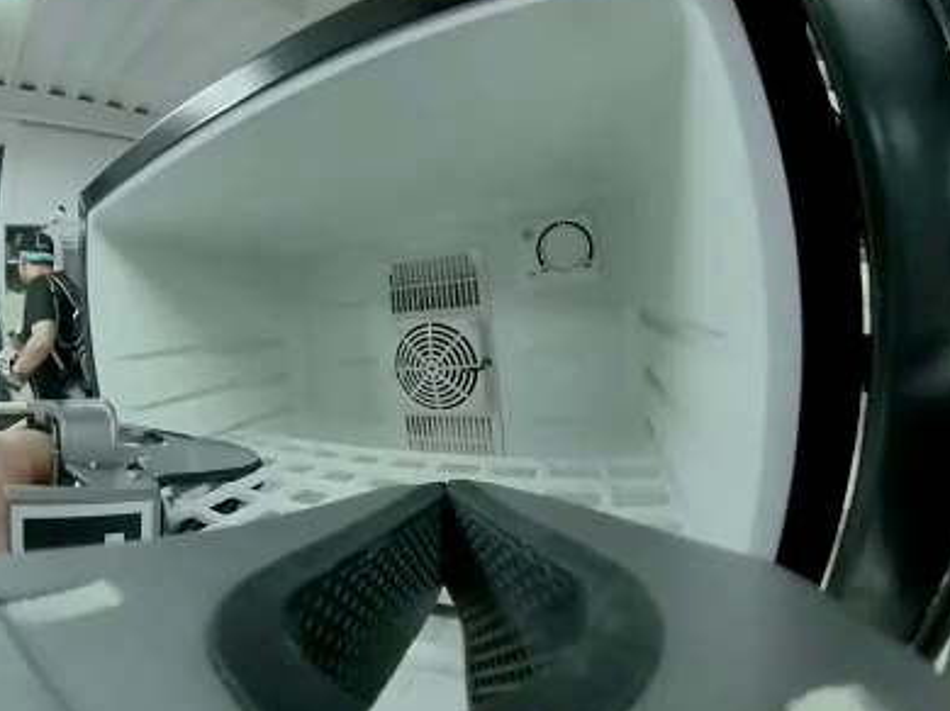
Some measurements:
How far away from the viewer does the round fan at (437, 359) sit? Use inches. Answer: 14.5 inches
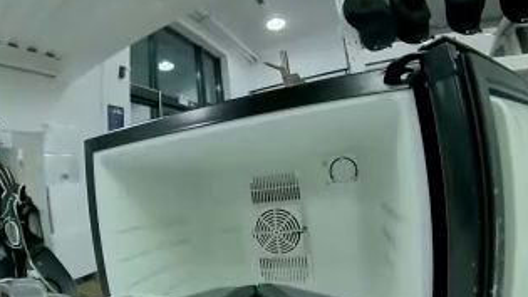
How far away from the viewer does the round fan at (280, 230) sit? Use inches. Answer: 18.8 inches
